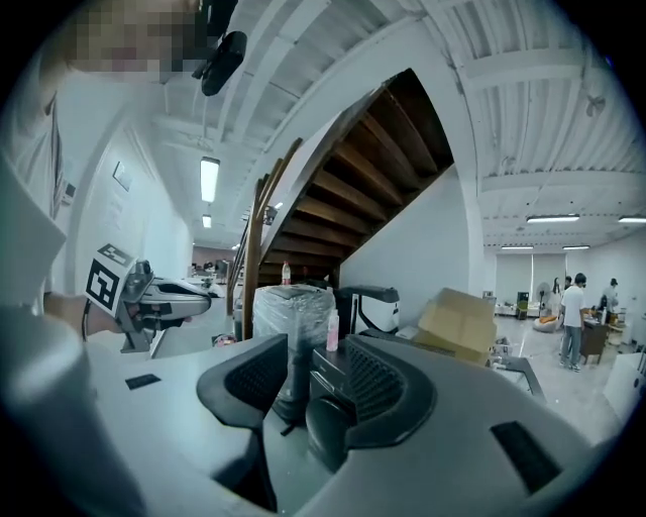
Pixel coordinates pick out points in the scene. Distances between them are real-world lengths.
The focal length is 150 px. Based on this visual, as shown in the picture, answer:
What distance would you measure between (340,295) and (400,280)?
75.5 centimetres

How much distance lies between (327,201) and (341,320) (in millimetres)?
1259

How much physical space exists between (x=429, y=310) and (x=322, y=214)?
4.071 feet

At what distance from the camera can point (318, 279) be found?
8.202ft

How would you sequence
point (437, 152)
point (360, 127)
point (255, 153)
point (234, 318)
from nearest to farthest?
point (360, 127)
point (437, 152)
point (255, 153)
point (234, 318)

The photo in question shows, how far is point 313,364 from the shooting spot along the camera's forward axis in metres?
0.694

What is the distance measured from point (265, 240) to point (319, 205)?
69.7 cm

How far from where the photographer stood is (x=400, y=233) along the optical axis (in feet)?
5.683

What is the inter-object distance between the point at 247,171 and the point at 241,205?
3.546 feet

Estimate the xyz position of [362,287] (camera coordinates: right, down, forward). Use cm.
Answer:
(46.5, 29.6, 164.0)

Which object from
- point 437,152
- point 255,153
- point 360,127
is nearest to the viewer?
point 360,127

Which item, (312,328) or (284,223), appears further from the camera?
(284,223)

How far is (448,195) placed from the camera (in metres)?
1.323

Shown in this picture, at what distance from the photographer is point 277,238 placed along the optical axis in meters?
1.466

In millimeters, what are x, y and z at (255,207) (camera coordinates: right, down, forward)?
(-774, -633, 1690)

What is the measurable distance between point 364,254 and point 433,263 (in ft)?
2.923

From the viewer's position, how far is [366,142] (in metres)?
0.960

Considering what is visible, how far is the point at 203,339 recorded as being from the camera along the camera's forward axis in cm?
185.5

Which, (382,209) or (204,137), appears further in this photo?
(382,209)

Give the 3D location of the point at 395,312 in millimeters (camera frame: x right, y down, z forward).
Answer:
(778, 545, 1463)

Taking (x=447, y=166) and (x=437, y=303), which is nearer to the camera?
(x=437, y=303)

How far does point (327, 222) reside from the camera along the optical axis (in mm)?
1651

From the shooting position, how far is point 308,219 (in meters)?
1.529
